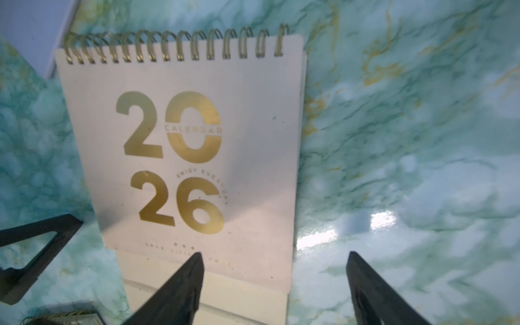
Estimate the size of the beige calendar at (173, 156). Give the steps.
Real size: about 14.6 cm
Endpoints: (166, 261), (182, 31)
Size in the image = sqrt((182 - 166)^2 + (261 - 31)^2) = 231 px
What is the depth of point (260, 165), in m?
0.101
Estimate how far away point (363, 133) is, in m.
0.091
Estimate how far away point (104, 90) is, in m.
0.108
